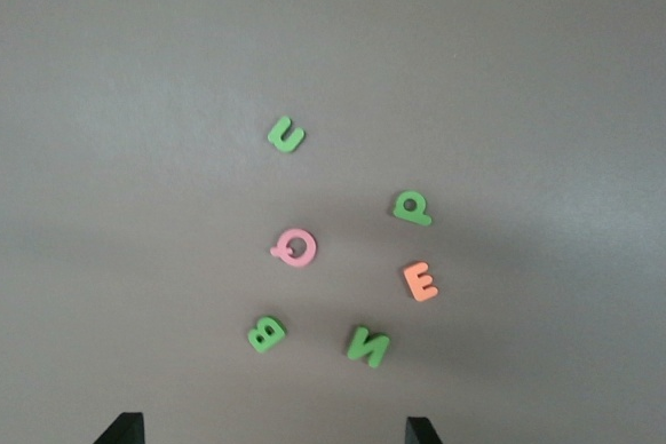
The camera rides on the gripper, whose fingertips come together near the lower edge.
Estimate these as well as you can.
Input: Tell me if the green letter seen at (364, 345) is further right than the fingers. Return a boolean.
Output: true
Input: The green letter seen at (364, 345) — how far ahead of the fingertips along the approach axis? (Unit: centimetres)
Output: 23.0
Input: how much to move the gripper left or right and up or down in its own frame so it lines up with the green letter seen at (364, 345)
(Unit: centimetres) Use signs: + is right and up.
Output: [6.4, -2.5]
